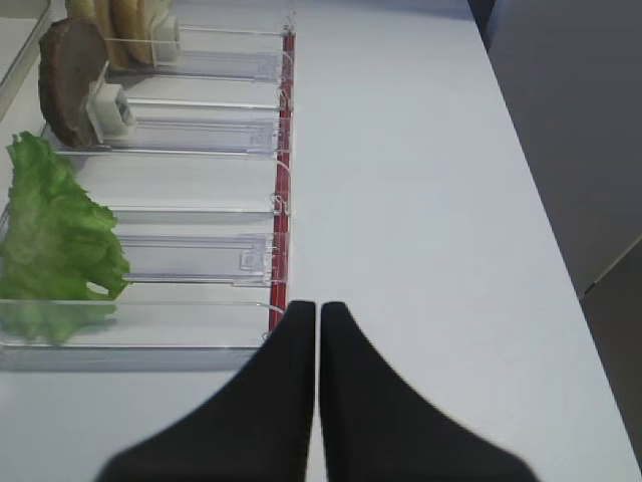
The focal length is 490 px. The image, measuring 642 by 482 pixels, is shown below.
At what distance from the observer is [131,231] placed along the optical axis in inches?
15.03

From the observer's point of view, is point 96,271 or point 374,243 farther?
point 374,243

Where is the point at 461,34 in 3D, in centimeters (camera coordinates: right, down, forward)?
(16.5, -22.8, 58.8)

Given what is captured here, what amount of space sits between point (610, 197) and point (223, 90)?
2.287ft

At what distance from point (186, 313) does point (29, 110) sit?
0.27 m

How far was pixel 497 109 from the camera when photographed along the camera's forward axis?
1.658 feet

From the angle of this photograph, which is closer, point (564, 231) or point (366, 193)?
point (366, 193)

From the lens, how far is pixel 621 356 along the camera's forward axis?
106.4cm

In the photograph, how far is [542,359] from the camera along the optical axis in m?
0.35

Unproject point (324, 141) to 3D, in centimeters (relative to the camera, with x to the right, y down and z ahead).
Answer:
(0.1, -7.9, 45.5)

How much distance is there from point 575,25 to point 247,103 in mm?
479

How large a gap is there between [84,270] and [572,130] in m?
0.75

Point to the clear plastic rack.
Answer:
[181,241]

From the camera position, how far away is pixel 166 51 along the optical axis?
1.608ft

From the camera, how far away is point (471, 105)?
0.51 m

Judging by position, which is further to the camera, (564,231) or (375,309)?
(564,231)

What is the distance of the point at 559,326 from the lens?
36.3 cm

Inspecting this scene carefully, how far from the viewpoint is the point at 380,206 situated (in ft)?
1.35
